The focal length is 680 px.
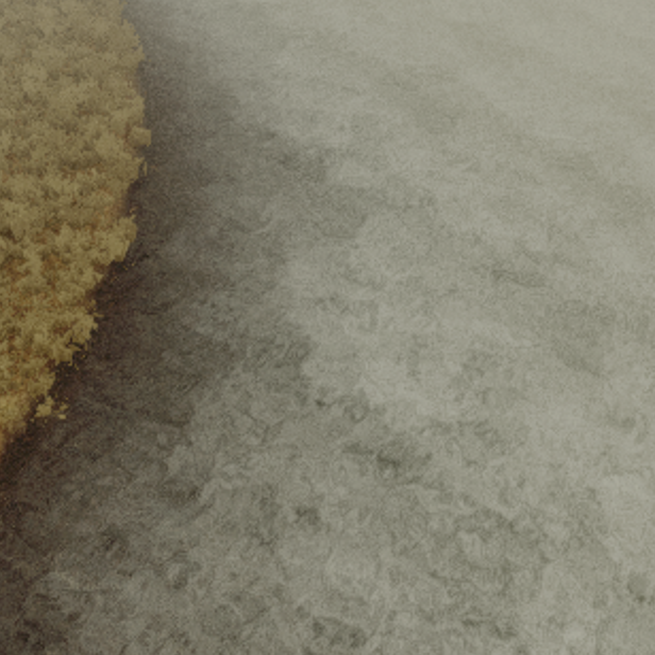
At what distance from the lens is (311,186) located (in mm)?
13853

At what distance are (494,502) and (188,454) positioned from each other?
4382mm

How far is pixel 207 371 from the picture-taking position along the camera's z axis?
1046cm

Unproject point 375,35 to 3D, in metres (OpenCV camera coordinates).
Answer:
(1.44, -8.75, 19.28)

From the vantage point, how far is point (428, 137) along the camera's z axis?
1606 centimetres

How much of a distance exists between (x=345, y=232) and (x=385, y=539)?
597 centimetres

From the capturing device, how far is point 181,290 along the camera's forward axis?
11.3m

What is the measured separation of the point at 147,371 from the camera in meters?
10.2

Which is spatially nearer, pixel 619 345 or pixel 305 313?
pixel 305 313

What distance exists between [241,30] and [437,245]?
8851 mm

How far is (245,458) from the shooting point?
9.72 metres

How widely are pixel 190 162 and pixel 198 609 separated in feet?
27.5

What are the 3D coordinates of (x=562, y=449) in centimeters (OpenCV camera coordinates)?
(374, 187, 1090)

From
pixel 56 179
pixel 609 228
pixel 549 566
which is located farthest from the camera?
pixel 609 228

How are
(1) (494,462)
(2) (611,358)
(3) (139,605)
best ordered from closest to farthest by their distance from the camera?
(3) (139,605)
(1) (494,462)
(2) (611,358)

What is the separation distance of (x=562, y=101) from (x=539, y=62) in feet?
7.60

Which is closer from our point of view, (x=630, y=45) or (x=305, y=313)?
(x=305, y=313)

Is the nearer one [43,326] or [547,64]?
[43,326]

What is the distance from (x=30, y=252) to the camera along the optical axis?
10.8m

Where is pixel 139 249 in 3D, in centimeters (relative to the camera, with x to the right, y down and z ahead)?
(-319, -138, 1171)

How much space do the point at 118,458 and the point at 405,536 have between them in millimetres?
3928

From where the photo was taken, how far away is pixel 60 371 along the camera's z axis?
9.93 m

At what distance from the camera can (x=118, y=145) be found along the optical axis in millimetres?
12629
